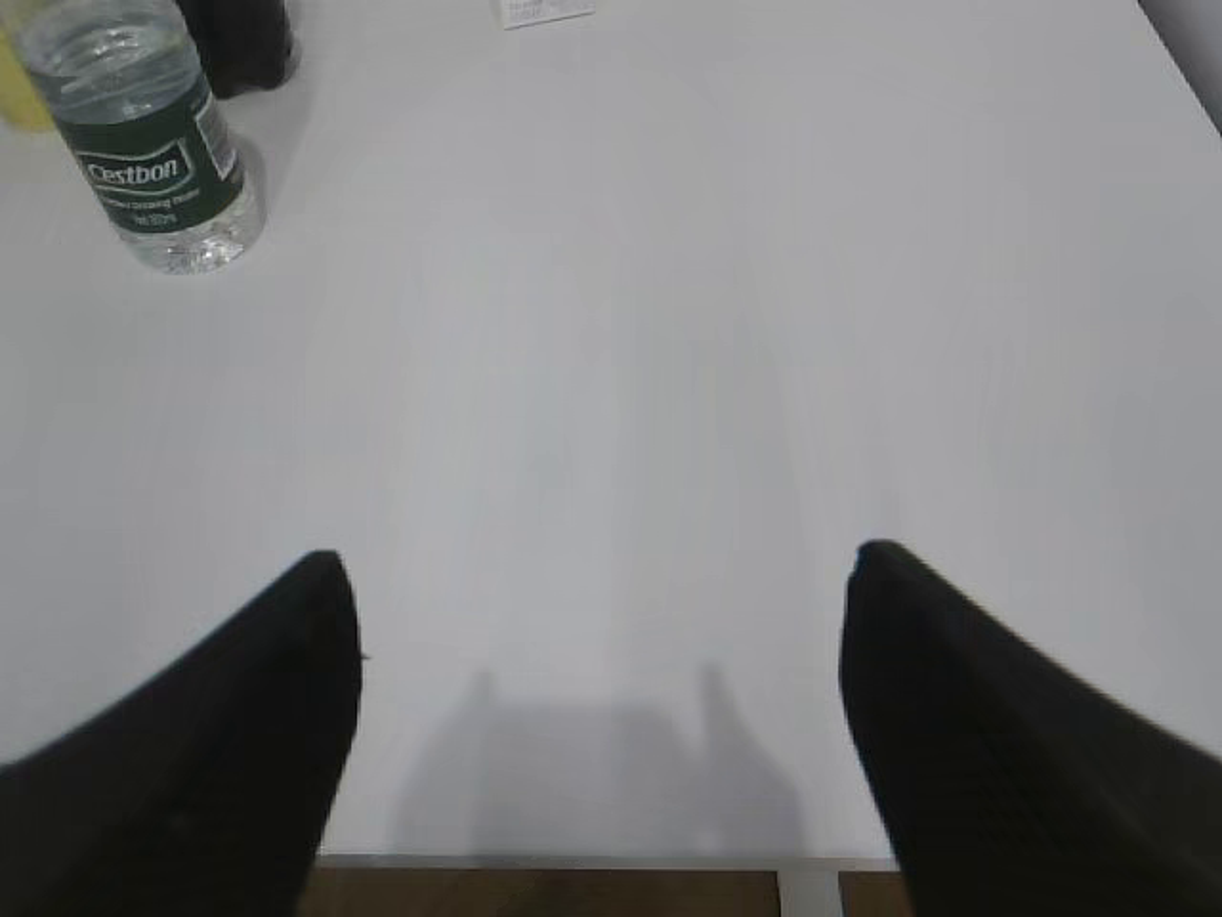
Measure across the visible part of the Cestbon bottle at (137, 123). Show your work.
Real size ≈ 5.3 cm
Endpoints: (73, 153), (211, 89)
Apparent size = √((211 - 73)² + (153 - 89)²) = 152 px
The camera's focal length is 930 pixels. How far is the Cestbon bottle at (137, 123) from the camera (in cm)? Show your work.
Distance from the camera = focal length × real size / apparent size = 930 × 5.3 / 152 = 32.4 cm
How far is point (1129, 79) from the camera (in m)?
0.438
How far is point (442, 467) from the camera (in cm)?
32.5
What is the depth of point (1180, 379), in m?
0.337
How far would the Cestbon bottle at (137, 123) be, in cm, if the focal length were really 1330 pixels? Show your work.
Distance from the camera = focal length × real size / apparent size = 1330 × 5.3 / 152 = 46.4 cm
